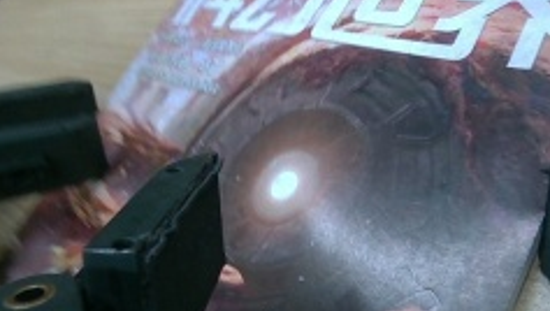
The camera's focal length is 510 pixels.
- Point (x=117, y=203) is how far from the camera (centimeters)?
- 19 cm
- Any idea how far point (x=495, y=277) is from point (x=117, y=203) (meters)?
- 0.13 m
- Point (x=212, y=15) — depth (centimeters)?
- 21 cm
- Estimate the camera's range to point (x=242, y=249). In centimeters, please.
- 14 cm
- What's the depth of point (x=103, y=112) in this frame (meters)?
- 0.23 m
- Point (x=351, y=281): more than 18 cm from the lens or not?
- no
